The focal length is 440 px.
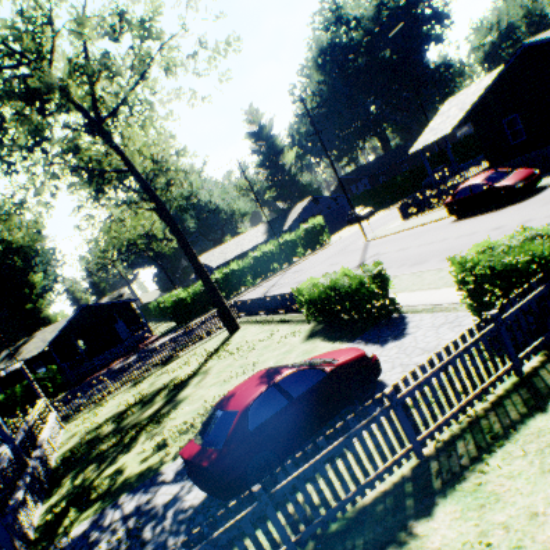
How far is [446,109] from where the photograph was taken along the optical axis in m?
36.4

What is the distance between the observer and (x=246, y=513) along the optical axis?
5.73 m

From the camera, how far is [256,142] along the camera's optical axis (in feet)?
266

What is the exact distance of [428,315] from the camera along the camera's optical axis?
13025mm

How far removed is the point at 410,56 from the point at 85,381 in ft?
197

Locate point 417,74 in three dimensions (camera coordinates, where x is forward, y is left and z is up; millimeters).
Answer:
(69610, -20665, 28672)

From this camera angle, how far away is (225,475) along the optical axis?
7716 mm

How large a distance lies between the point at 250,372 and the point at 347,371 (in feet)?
24.5

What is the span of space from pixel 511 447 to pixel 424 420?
51.0 inches

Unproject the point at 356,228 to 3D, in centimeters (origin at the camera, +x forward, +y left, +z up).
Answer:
(5096, -903, 487)

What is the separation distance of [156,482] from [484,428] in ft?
26.5

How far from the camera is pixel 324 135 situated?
77.4 metres

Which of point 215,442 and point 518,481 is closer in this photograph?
point 518,481

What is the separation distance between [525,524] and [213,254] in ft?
202

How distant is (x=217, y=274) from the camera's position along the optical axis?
1819 inches

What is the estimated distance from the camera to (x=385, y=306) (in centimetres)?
1400

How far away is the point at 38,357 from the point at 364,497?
5193cm

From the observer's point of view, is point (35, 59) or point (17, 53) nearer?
point (35, 59)

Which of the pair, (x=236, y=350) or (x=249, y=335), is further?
(x=249, y=335)

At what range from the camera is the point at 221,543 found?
559cm

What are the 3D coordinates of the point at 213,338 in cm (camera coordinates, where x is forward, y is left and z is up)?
(2820, 400, -418)

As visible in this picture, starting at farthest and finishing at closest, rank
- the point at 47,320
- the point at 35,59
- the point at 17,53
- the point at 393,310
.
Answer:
1. the point at 47,320
2. the point at 17,53
3. the point at 35,59
4. the point at 393,310

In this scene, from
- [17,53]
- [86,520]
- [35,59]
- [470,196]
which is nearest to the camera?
[86,520]
